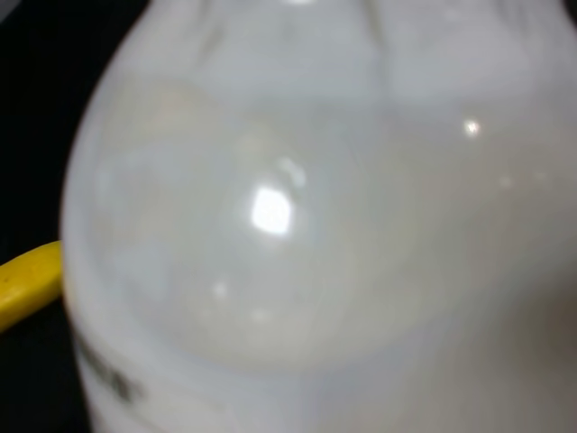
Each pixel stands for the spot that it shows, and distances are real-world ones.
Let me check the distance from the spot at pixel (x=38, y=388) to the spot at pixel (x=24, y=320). 4.5 cm
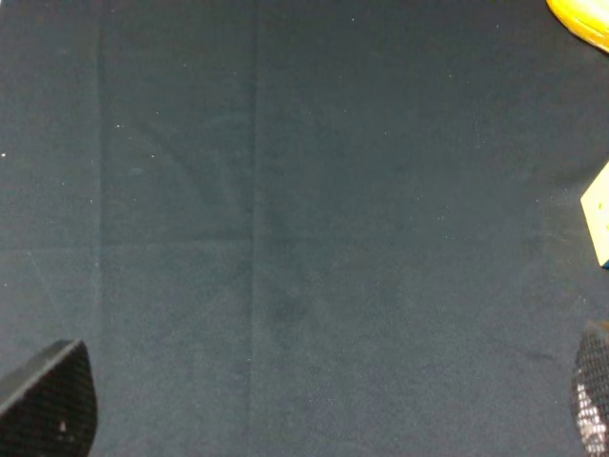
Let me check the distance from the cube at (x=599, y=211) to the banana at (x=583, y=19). 19.2 cm
